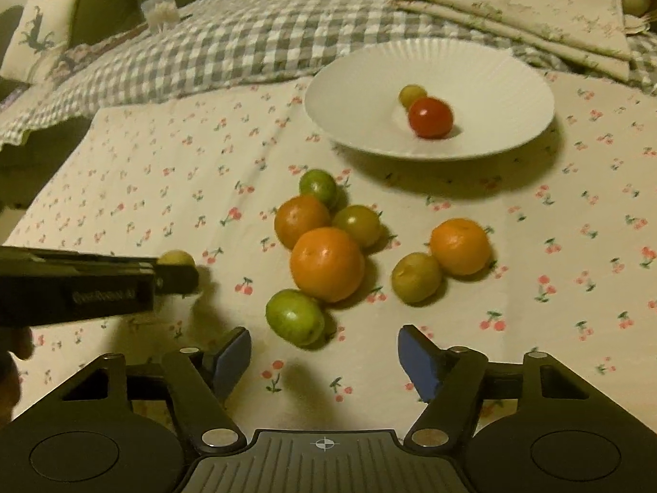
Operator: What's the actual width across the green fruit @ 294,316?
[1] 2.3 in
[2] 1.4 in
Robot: 2
